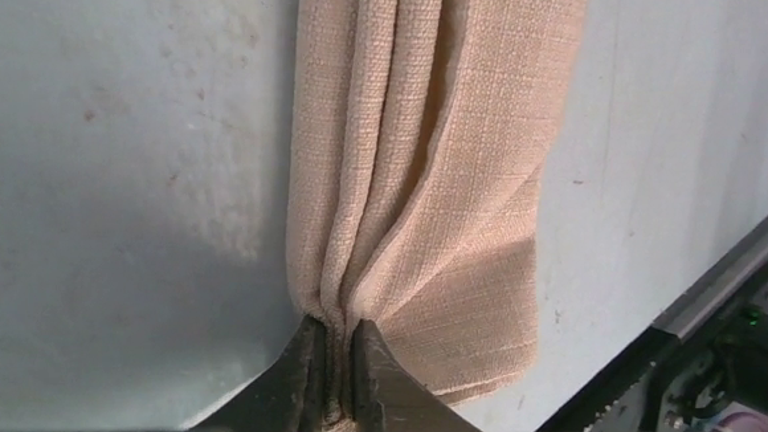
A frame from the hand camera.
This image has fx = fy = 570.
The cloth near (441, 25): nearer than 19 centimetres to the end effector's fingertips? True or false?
True.
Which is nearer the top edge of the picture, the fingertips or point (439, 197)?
Point (439, 197).
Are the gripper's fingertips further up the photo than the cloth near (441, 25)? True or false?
False.
